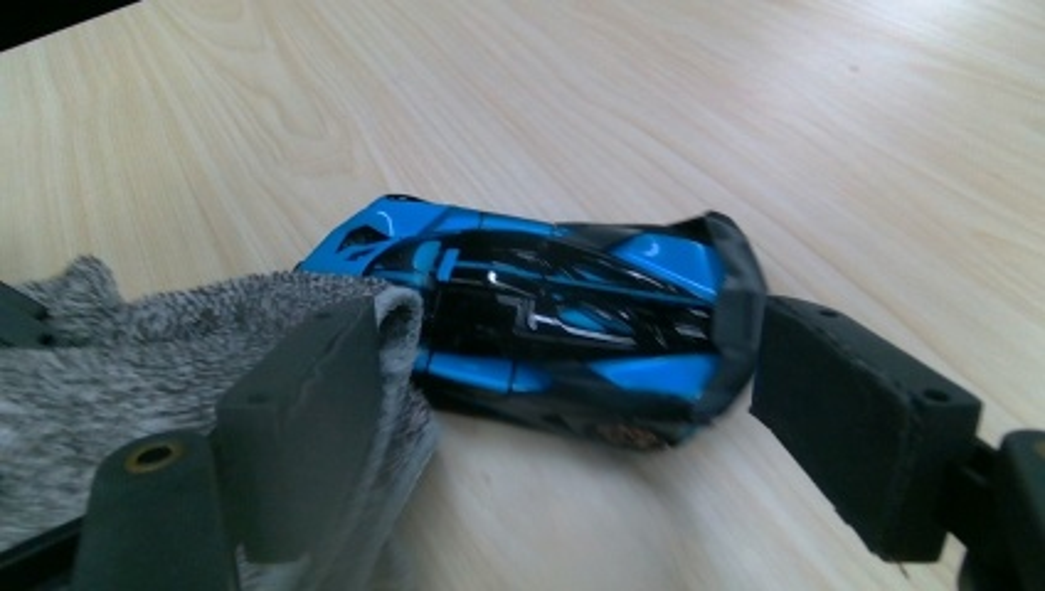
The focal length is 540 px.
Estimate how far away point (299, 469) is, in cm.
6.2
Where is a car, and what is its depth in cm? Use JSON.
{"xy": [592, 321], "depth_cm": 14.9}
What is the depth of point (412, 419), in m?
0.142
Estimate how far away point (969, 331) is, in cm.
16.9
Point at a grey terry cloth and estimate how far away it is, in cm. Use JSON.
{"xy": [139, 370], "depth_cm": 13.1}
